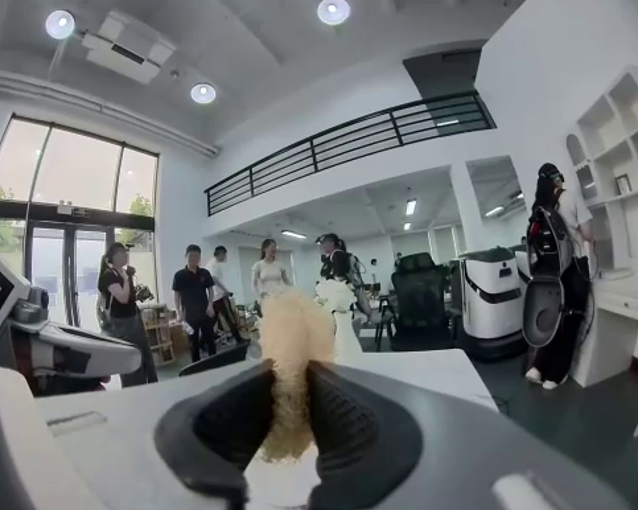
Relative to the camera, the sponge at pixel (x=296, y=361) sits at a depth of 0.10 meters.
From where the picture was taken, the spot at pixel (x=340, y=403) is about 0.07 meters away.
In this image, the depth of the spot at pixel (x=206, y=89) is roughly 2.97 meters.
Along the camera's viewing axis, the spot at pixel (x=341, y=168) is 3.23 meters out.
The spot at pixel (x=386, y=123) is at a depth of 3.03 meters.
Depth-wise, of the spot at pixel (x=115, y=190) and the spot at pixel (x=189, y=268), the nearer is the spot at pixel (x=189, y=268).
